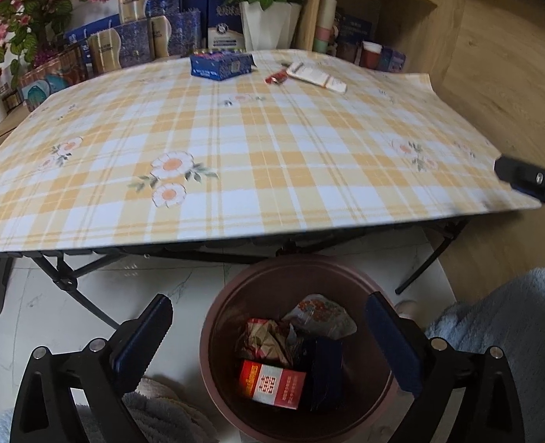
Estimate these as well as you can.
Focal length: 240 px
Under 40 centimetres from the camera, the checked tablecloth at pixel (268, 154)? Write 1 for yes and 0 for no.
1
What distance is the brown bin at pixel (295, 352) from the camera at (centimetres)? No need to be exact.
About 35 centimetres from the camera.
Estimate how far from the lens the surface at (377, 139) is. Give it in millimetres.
The camera is 264 millimetres from the surface at (377, 139).
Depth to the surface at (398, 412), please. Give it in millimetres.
Looks like 388 millimetres.
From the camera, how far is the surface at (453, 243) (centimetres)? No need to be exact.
Roughly 69 centimetres from the viewpoint.
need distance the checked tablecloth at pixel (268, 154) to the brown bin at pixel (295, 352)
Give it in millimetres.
Roughly 308 millimetres in a straight line.
